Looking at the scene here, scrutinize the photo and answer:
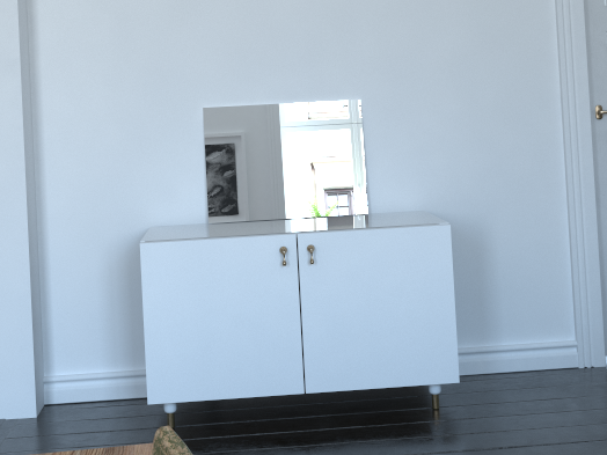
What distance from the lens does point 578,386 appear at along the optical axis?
438 centimetres

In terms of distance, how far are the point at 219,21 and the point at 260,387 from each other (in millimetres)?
1566

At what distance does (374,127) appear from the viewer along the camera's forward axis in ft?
14.8

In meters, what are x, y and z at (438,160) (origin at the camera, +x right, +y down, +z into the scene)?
(0.60, -0.30, 4.54)

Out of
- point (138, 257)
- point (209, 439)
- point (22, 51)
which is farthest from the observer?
point (138, 257)

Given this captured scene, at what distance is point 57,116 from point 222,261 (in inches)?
42.1

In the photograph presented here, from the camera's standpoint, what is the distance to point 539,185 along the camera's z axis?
15.1 feet

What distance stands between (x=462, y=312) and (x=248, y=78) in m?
1.40

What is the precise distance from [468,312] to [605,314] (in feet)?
2.10

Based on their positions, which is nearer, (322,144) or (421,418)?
(421,418)

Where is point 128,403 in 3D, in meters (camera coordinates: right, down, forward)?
(-0.75, 0.74, 4.48)

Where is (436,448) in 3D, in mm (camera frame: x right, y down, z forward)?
(462, 761, 3711)

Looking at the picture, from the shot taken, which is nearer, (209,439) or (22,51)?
(209,439)

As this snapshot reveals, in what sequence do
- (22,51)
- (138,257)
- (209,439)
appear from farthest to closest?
1. (138,257)
2. (22,51)
3. (209,439)

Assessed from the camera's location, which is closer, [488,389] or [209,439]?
[209,439]

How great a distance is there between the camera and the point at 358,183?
449cm

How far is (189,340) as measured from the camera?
3.98 m

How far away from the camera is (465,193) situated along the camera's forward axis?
457 cm

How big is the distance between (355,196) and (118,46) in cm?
122

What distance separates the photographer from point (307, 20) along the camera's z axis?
4.43 m

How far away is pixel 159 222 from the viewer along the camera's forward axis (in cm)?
448

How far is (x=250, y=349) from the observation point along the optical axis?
4.00 meters

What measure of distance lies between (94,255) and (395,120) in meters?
1.44
